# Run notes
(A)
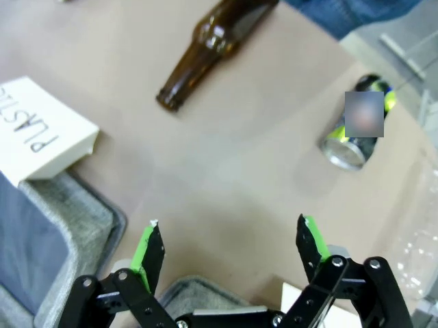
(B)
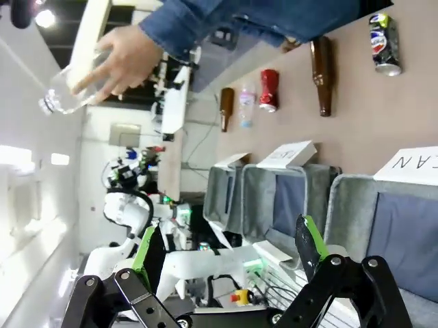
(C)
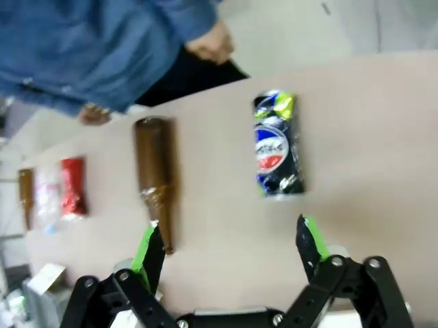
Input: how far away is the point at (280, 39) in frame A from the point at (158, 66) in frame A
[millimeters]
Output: The segment joining the point at (158, 66) in frame A and the point at (280, 39) in frame A has a length of 107 mm.
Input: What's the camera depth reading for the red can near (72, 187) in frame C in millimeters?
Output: The camera's distance to the red can near (72, 187) in frame C comes out to 434 mm.
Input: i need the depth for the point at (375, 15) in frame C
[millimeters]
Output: The camera sees the point at (375, 15) in frame C at a depth of 855 mm.
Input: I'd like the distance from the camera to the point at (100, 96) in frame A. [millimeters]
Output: Relative to the camera, the point at (100, 96) in frame A sits at a depth of 191 mm.
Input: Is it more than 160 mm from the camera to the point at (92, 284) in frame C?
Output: no
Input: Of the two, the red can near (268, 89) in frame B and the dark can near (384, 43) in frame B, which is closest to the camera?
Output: Comparing the red can near (268, 89) in frame B and the dark can near (384, 43) in frame B, the smaller distance from the camera belongs to the dark can.
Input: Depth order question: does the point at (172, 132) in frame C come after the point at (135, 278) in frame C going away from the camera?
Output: yes
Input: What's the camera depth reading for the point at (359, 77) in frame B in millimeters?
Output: From the lens, the point at (359, 77) in frame B is about 400 mm away.
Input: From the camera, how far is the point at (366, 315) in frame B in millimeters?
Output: The camera sees the point at (366, 315) in frame B at a depth of 77 mm.
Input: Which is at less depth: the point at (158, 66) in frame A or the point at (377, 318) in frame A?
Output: Looking at the point at (158, 66) in frame A and the point at (377, 318) in frame A, the camera sits closer to the point at (377, 318) in frame A.
